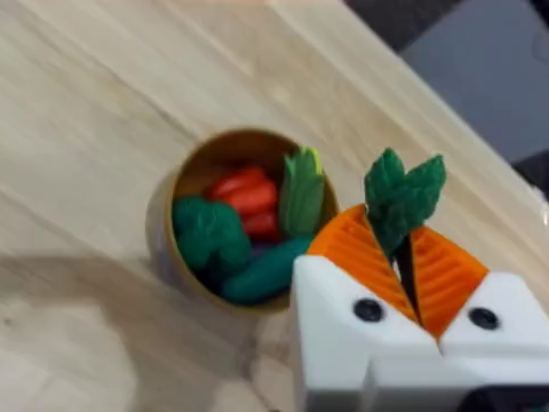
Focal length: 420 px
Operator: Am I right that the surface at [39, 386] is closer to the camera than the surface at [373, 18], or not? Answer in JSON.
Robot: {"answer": true}
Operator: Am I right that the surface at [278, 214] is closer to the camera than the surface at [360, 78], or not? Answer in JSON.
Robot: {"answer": true}
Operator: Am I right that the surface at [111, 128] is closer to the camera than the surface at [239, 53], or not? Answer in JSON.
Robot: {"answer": true}
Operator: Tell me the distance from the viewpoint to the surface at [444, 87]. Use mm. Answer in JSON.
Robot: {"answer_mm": 1633}
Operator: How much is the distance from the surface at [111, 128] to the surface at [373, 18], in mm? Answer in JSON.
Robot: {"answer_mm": 1801}
